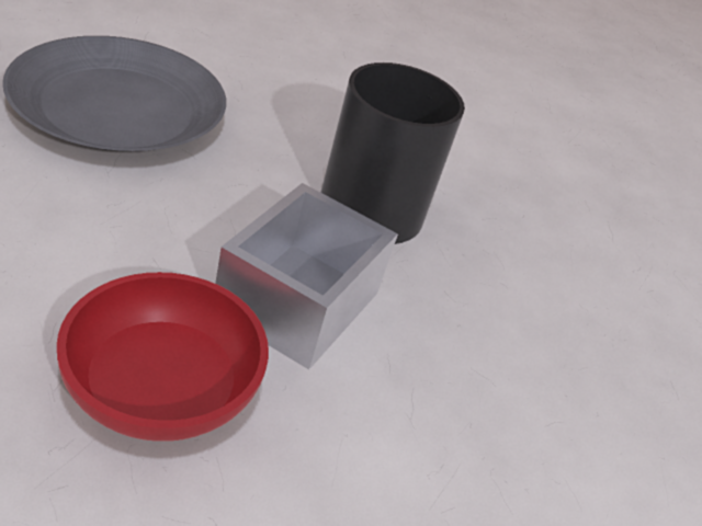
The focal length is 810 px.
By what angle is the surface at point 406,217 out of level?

90 deg.

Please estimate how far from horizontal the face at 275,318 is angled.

90 deg.

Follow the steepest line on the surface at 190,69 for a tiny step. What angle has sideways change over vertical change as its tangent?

56 deg.

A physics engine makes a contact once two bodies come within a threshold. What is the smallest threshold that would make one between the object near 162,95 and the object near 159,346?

4.7 inches.

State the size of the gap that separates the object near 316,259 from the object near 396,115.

1.3 inches.

